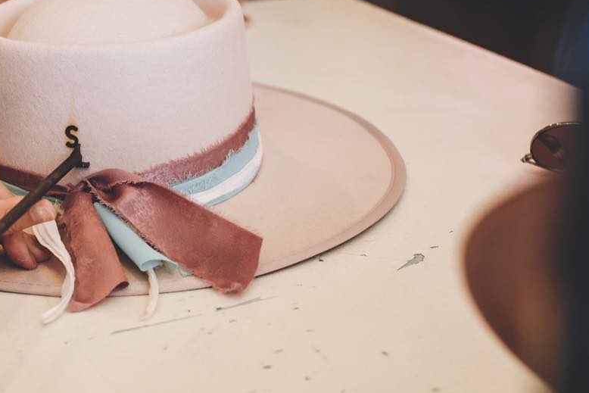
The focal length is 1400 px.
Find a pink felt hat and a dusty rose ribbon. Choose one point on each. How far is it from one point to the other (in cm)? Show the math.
Pink felt hat: at (150, 147), depth: about 88.4 cm
Dusty rose ribbon: at (157, 229), depth: about 85.6 cm
Offset across the image: about 5.0 cm
Depth offset = 88.4 - 85.6 = 2.8 cm
Total distance = sqrt(offset across the image^2 + depth offset^2) = sqrt(5.0^2 + 2.8^2) = 5.7 cm
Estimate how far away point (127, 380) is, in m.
0.766
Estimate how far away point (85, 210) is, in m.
0.860
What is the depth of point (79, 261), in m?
0.841
